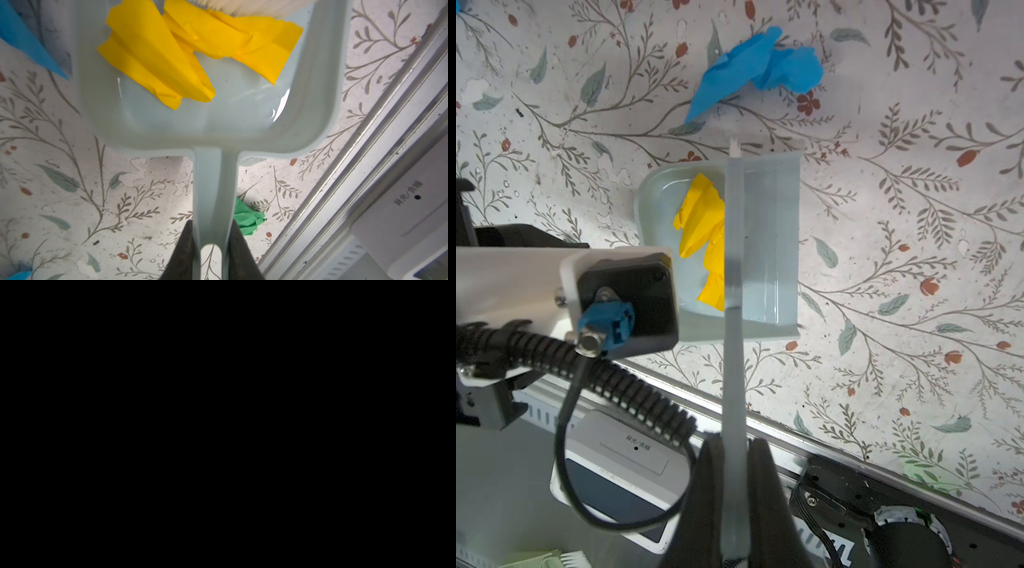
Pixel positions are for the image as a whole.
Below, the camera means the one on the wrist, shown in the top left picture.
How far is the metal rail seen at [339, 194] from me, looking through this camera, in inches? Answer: It's about 6.3 in away.
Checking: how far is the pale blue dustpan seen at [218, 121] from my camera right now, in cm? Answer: Its depth is about 10.1 cm.
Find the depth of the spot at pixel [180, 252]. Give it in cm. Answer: 6.9 cm or so.
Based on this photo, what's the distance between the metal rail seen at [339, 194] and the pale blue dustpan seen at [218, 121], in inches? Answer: 6.1 in or so.
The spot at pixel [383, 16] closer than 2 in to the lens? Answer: no
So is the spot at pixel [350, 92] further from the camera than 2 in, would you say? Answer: yes
